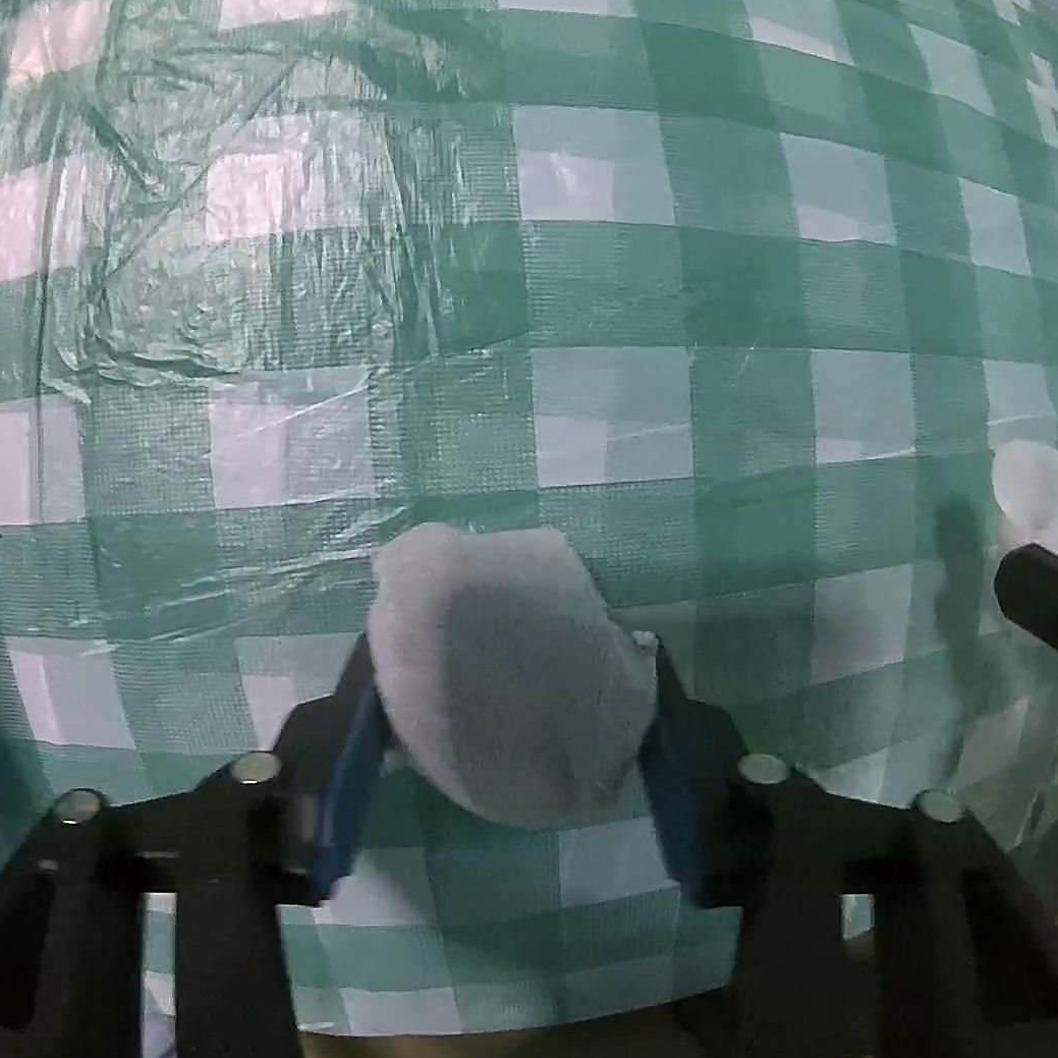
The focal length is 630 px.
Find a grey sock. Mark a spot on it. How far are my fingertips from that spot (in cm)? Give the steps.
Where the fingertips would meet: pixel (505, 649), depth ≈ 13.1 cm
Grey sock: pixel (517, 699), depth ≈ 9.2 cm
Forward = object depth − fingertip depth = 9.2 − 13.1 = -3.9 cm
Right of the fingertips ≈ 0.2 cm
Down from the fingertips ≈ -0.2 cm
Straight-line distance = √(forward² + right² + down²) = √((-3.9)² + 0.2² + (-0.2)²) = 3.9 cm
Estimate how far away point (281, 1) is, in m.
0.104
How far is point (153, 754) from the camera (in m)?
0.118
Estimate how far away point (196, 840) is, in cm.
6.1
